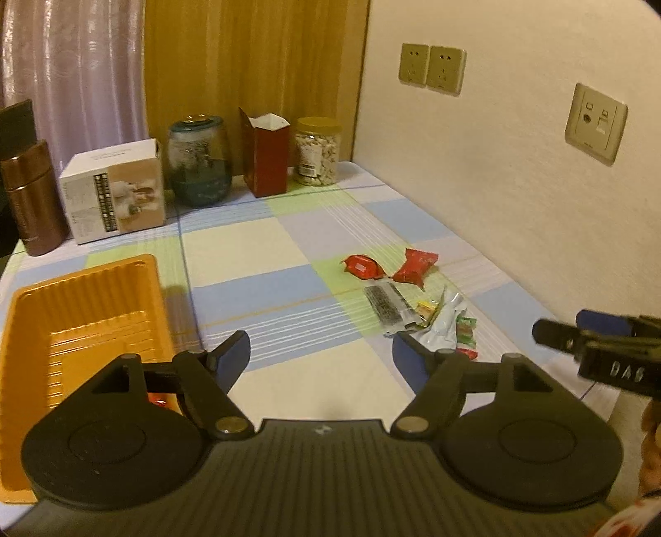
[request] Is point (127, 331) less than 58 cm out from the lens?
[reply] yes
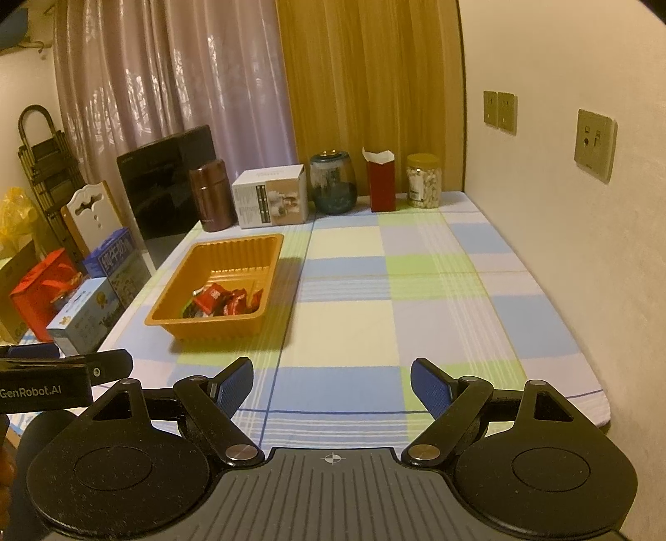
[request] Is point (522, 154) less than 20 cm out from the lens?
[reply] no
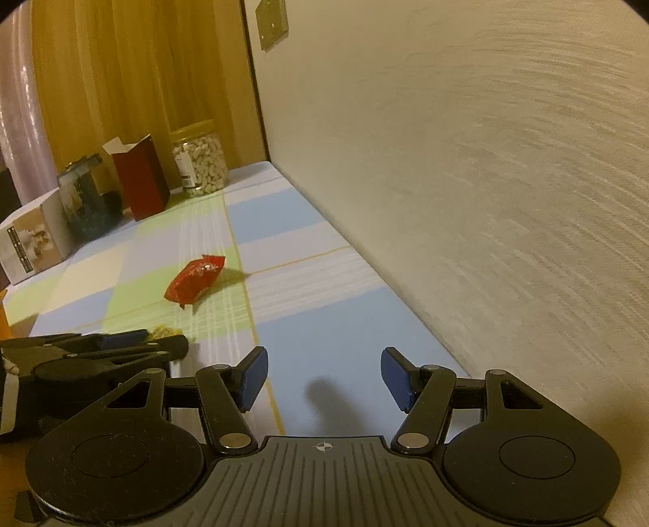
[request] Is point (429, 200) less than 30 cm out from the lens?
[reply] yes
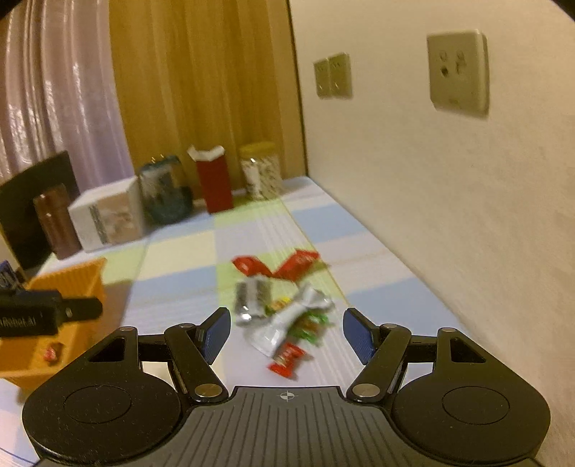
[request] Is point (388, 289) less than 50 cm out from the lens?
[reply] yes
